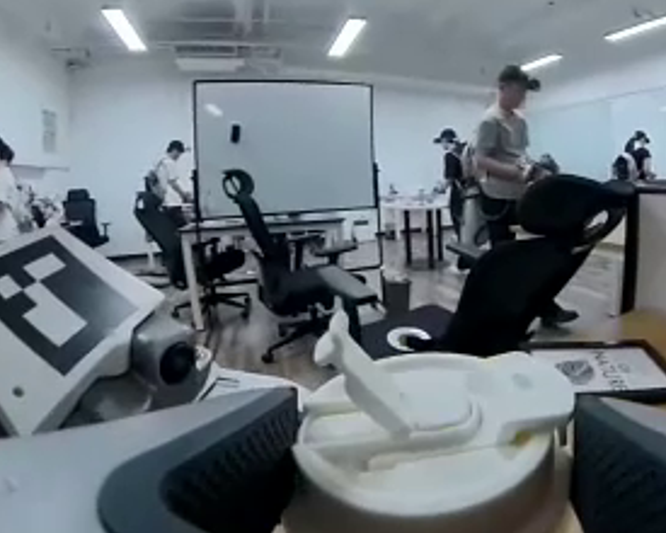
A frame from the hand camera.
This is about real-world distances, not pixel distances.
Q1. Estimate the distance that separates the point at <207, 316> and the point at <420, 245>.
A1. Roughly 331 centimeters

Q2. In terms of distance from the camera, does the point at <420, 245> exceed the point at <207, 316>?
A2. Yes

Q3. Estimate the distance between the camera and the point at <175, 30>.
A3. Roughly 479 centimeters

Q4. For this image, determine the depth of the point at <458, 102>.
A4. Roughly 576 centimeters

